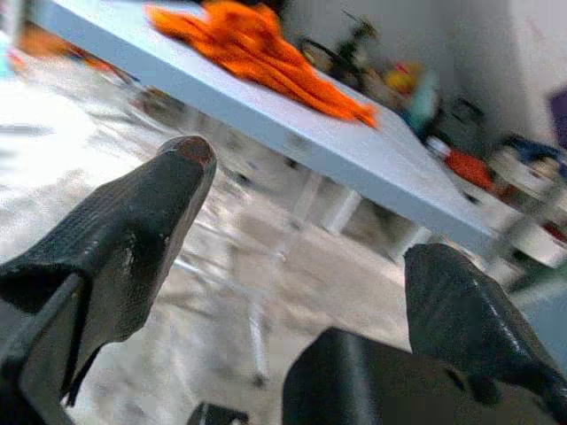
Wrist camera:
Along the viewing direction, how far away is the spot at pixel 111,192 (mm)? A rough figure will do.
65
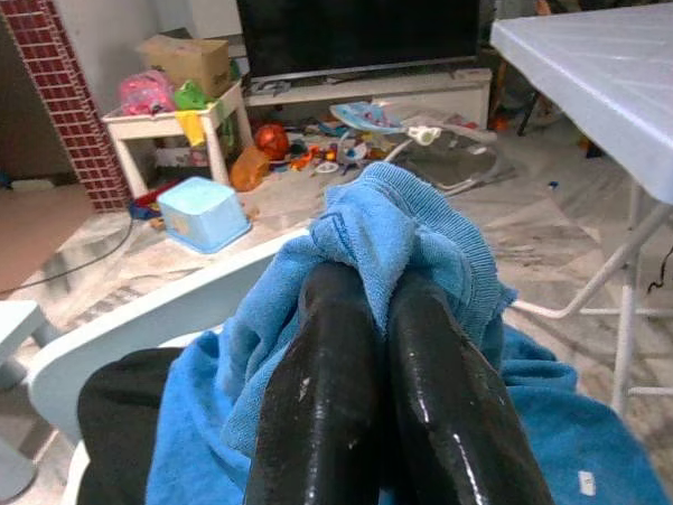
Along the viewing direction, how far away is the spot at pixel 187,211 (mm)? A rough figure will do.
1513
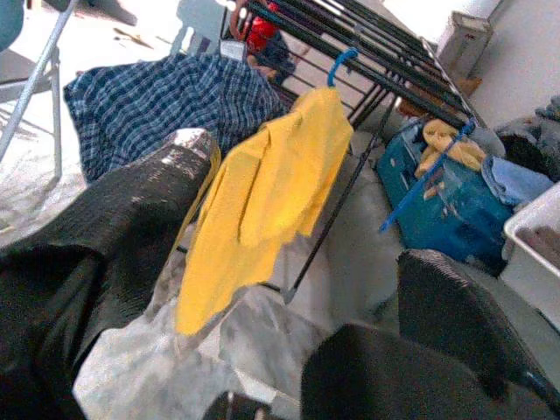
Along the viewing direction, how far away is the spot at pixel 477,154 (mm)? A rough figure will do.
998
